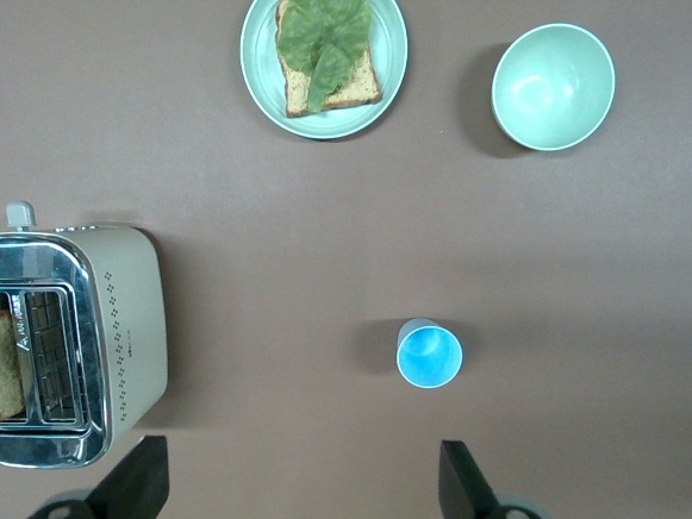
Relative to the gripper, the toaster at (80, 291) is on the left.
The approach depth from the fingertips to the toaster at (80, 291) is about 12 in.
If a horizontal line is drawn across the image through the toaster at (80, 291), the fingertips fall below it.
